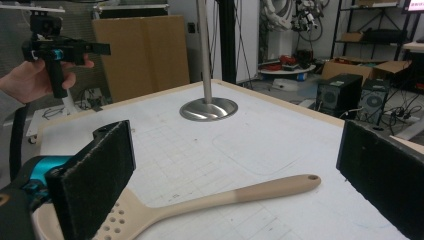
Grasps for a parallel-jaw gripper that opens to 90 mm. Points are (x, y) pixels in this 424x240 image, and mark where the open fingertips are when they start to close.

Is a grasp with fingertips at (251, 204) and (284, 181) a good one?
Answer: No

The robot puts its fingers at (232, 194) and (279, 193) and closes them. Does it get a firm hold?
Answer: No

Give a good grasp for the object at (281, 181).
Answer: [[256, 179], [266, 209]]

